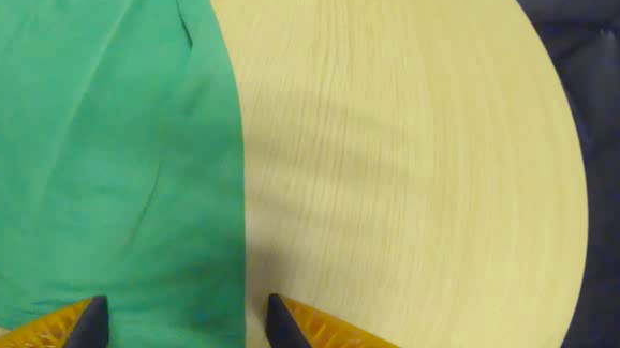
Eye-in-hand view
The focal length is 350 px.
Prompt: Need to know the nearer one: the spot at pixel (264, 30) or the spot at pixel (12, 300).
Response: The spot at pixel (12, 300).

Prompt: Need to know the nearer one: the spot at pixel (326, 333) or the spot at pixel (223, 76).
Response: The spot at pixel (326, 333).

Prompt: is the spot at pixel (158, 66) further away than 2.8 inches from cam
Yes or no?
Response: Yes.

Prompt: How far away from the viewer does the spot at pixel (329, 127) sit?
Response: 7 inches.

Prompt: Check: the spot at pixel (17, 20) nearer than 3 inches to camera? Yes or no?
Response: No.

